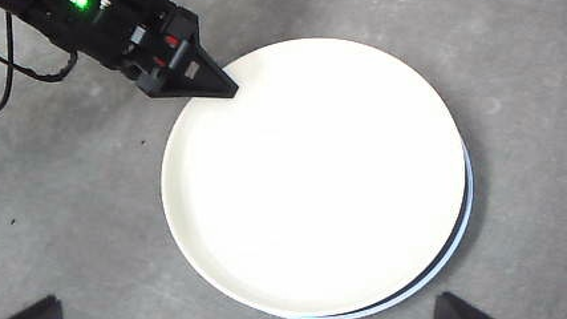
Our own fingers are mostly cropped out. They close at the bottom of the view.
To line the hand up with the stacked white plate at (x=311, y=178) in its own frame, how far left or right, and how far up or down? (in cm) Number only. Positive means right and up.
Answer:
+4.6, -9.1
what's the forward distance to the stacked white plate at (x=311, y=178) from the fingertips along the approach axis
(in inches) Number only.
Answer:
11.7
